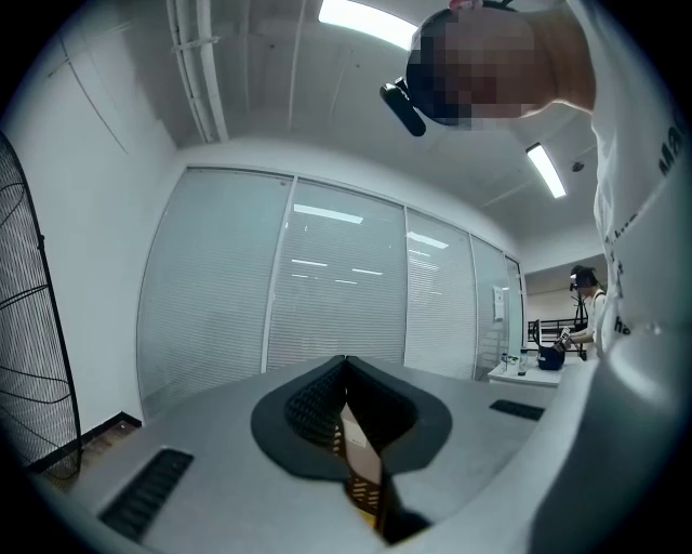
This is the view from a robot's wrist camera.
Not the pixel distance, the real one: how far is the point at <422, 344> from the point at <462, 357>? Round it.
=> Approximately 71 cm.
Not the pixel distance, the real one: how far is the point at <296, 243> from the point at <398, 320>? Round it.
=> Approximately 103 cm.
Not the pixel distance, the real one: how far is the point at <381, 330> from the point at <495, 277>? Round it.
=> Approximately 220 cm.
